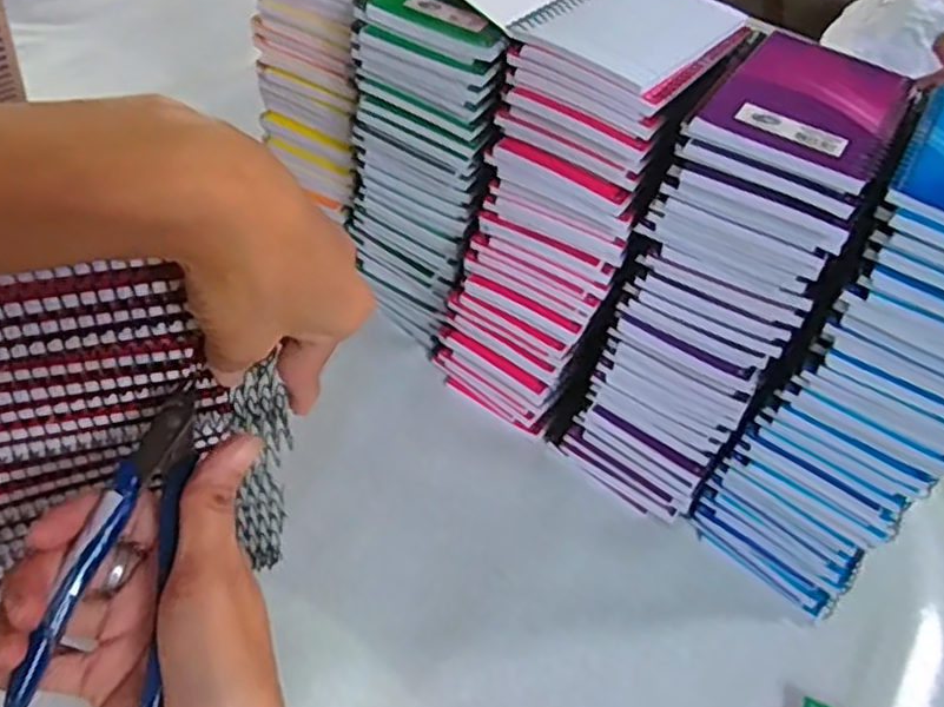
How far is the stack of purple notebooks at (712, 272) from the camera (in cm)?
49.7
